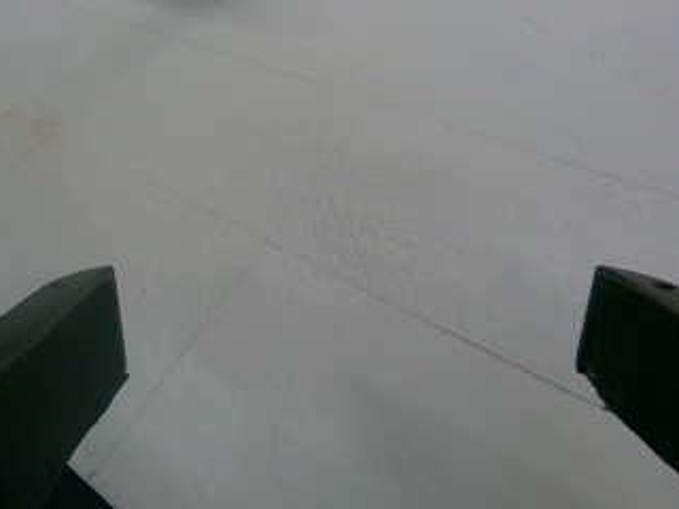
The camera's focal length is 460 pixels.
Prompt: the depth at the surface at column 357, row 244?
Response: 19.2 cm from the camera.

Prompt: Could you figure out which of the surface at column 54, row 406 and the surface at column 179, row 240 is farther away?
Response: The surface at column 179, row 240 is further.

Prompt: Which one is closer to the lens, the surface at column 387, row 404 or the surface at column 71, row 164, in this image?
Response: The surface at column 387, row 404 is closest.

Prompt: Can you estimate how far the surface at column 54, row 406 is from the surface at column 387, row 404?
Response: Approximately 11.7 cm.

Prompt: Is the gap between the camera and the surface at column 181, row 331 smaller than 11 cm? (Y/N)
Response: N

Prompt: How far away from the viewer does the surface at column 189, row 391 sit?
Response: About 16.8 cm from the camera.

